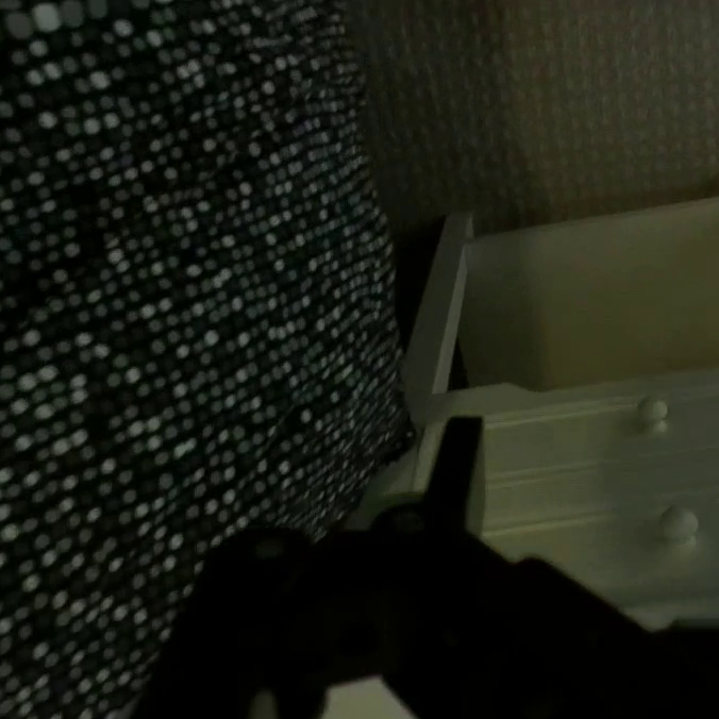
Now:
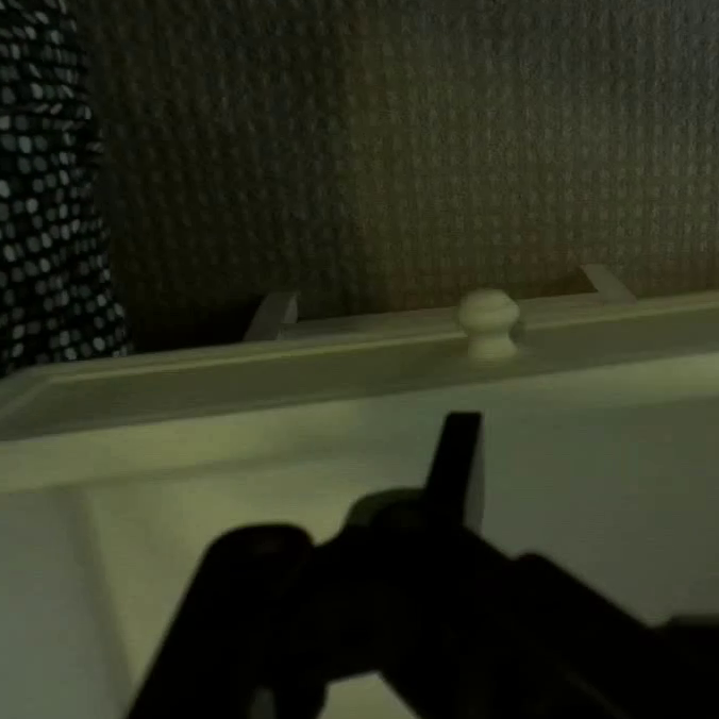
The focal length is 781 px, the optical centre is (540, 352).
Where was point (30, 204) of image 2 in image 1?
[338, 145]
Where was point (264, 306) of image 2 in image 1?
[446, 226]
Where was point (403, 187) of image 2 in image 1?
[559, 110]
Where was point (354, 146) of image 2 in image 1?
[515, 76]
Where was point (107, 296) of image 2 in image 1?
[377, 206]
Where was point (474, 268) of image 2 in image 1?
[625, 178]
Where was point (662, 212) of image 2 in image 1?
out of view
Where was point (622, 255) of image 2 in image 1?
out of view
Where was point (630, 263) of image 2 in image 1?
out of view
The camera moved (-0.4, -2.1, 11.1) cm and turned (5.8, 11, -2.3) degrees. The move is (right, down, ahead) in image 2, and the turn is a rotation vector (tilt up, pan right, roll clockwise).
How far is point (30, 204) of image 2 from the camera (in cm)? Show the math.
Match in image 1: (338, 145)
Lens distortion: small
With the camera's turn undone = (338, 145) rotated by (-5.8, -11, 2.3) degrees = (182, 205)
Shift in x = 182 − 30 = 152 px
Pixels from centre = 182 − 540 = -358 px
Depth = (focal length × move right − pixels from centre × move ahead) / shift = (781 × (-0.4) − (-358) × 11.1) / 152 = (-312.4 − (-3973.8)) / 152 = 3661.4 / 152 = 24.1 cm
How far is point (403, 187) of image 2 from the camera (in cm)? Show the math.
Match in image 1: (559, 110)
Lens distortion: small
With the camera's turn undone = (559, 110) rotated by (-5.8, -11, 2.3) degrees = (417, 190)
Shift in x = 417 − 403 = 14 px
Pixels from centre = 417 − 540 = -123 px
Depth = (focal length × move right − pixels from centre × move ahead) / shift = (781 × (-0.4) − (-123) × 11.1) / 14 = (-312.4 − (-1365.3)) / 14 = 1052.9 / 14 = 75.2 cm
